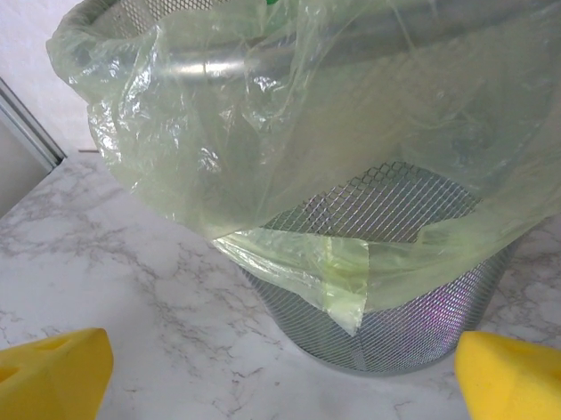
Question: Is the camera closer to point (535, 265) than to point (500, 230)?
Answer: No

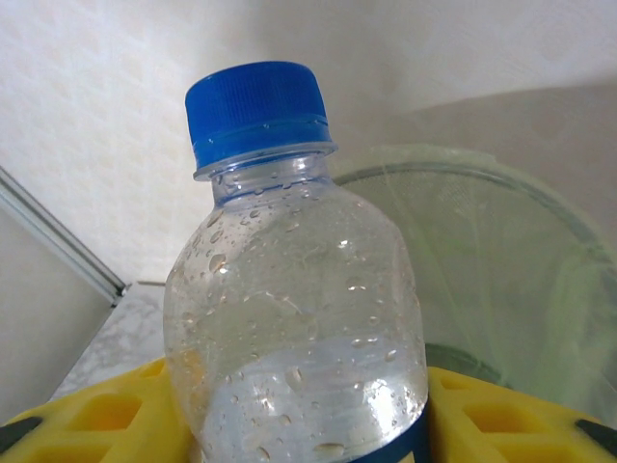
Question: Is the camera closer to point (103, 135) than to point (81, 169)?
Answer: Yes

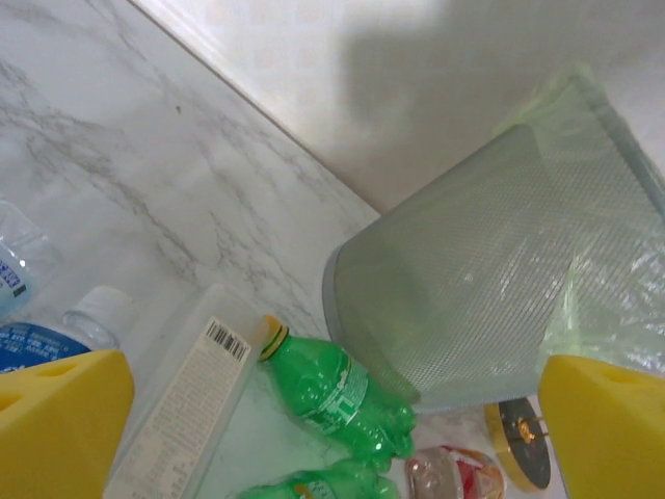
Question: Is the camera closer to point (98, 362) than to point (337, 88)?
Answer: Yes

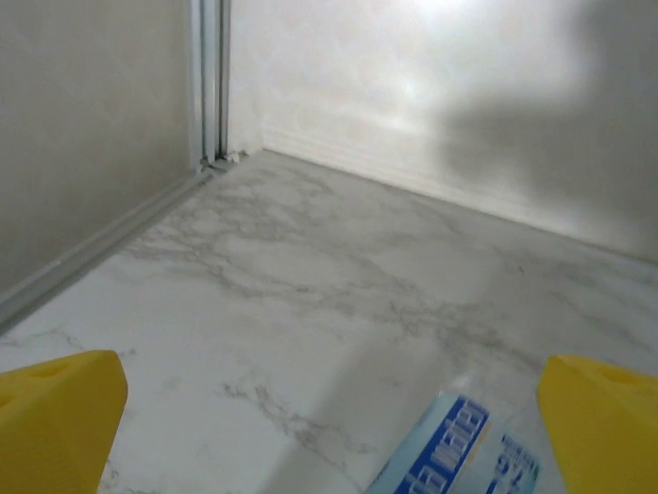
Question: Is the camera closer to point (121, 471) than to point (612, 271)?
Answer: Yes

